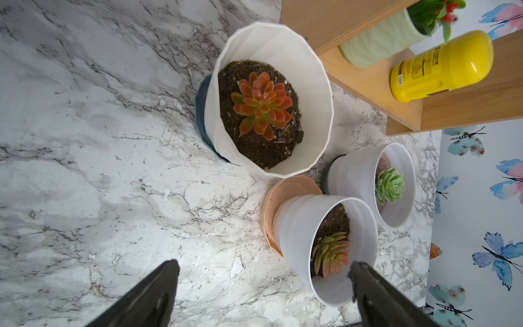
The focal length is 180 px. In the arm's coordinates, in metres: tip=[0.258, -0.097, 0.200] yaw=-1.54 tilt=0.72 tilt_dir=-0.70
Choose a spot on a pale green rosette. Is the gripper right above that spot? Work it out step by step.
Pale green rosette: at (391, 184)
Spot straight below the gripper: (196, 210)
Offset right in the picture ≈ 0.283 m
Offset up in the picture ≈ 0.030 m
Picture right, in the arm's axes = (cos(yaw), sin(yaw)) = (cos(-1.54), sin(-1.54)) = (0.031, -1.000)
Picture up, in the arm's axes = (-sin(yaw), cos(yaw)) = (1.000, 0.031)
Move = offset right × picture right + offset up × picture up = 0.283 × (0.031, -1.000) + 0.030 × (1.000, 0.031) = (0.039, -0.282) m
Target = tip + move = (0.258, -0.097) + (0.039, -0.282) = (0.297, -0.379) m
Length of the move = √(0.039² + (-0.282)²) = 0.285 m
Lined up (within 0.02 m)? 0.285 ≥ 0.02, so no
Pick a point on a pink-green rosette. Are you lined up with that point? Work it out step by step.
Pink-green rosette: at (331, 252)
Spot straight below the gripper: (196, 210)
Offset right in the picture ≈ 0.158 m
Offset up in the picture ≈ -0.053 m
Picture right, in the arm's axes = (cos(yaw), sin(yaw)) = (cos(-1.54), sin(-1.54)) = (0.031, -1.000)
Picture up, in the arm's axes = (-sin(yaw), cos(yaw)) = (1.000, 0.031)
Move = offset right × picture right + offset up × picture up = 0.158 × (0.031, -1.000) + (-0.053) × (1.000, 0.031) = (-0.048, -0.160) m
Target = tip + move = (0.258, -0.097) + (-0.048, -0.160) = (0.210, -0.257) m
Length of the move = √((-0.048)² + (-0.160)²) = 0.167 m
Lined up (within 0.02 m)? 0.167 ≥ 0.02, so no
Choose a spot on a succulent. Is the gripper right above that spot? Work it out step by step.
Succulent: at (262, 105)
Spot straight below the gripper: (196, 210)
Offset right in the picture ≈ 0.042 m
Offset up in the picture ≈ 0.113 m
Picture right, in the arm's axes = (cos(yaw), sin(yaw)) = (cos(-1.54), sin(-1.54)) = (0.031, -1.000)
Picture up, in the arm's axes = (-sin(yaw), cos(yaw)) = (1.000, 0.031)
Move = offset right × picture right + offset up × picture up = 0.042 × (0.031, -1.000) + 0.113 × (1.000, 0.031) = (0.114, -0.038) m
Target = tip + move = (0.258, -0.097) + (0.114, -0.038) = (0.372, -0.135) m
Length of the move = √(0.114² + (-0.038)²) = 0.120 m
Lined up (within 0.02 m)? 0.120 ≥ 0.02, so no
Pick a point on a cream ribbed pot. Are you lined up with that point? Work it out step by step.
Cream ribbed pot: at (311, 85)
Spot straight below the gripper: (196, 210)
Offset right in the picture ≈ 0.113 m
Offset up in the picture ≈ 0.149 m
Picture right, in the arm's axes = (cos(yaw), sin(yaw)) = (cos(-1.54), sin(-1.54)) = (0.031, -1.000)
Picture up, in the arm's axes = (-sin(yaw), cos(yaw)) = (1.000, 0.031)
Move = offset right × picture right + offset up × picture up = 0.113 × (0.031, -1.000) + 0.149 × (1.000, 0.031) = (0.153, -0.108) m
Target = tip + move = (0.258, -0.097) + (0.153, -0.108) = (0.411, -0.205) m
Length of the move = √(0.153² + (-0.108)²) = 0.187 m
Lined up (within 0.02 m)? 0.187 ≥ 0.02, so no
